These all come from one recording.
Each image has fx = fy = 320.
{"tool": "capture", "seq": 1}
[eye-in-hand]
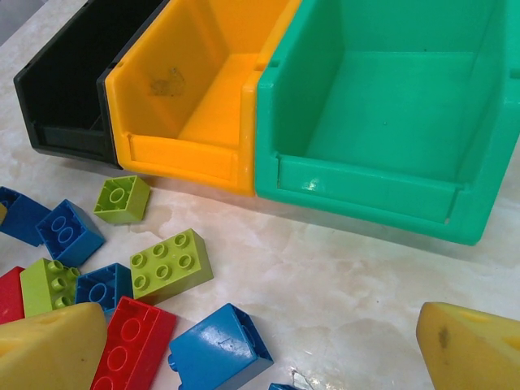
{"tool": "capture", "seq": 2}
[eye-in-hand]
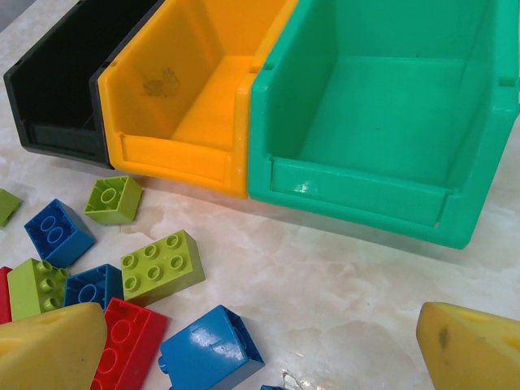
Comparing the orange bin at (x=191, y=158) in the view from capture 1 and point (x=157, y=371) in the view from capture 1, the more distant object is the orange bin at (x=191, y=158) in the view from capture 1.
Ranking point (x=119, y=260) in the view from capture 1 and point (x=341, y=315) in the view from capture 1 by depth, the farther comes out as point (x=119, y=260) in the view from capture 1.
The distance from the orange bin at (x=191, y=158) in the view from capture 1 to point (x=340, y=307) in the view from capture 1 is 135 mm.
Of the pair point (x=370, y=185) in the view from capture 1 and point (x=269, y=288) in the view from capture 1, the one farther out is point (x=269, y=288) in the view from capture 1.
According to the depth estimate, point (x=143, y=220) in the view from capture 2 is 251 mm from the camera.
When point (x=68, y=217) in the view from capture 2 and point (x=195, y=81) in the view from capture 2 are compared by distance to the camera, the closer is point (x=68, y=217) in the view from capture 2.
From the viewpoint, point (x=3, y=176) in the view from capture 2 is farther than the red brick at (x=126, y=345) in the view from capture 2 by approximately 153 mm.
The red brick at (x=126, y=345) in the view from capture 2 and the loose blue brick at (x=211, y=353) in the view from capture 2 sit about 59 mm from each other.
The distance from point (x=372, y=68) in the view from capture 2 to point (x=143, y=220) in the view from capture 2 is 225 mm.
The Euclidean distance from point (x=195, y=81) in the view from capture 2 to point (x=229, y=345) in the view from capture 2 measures 235 mm.
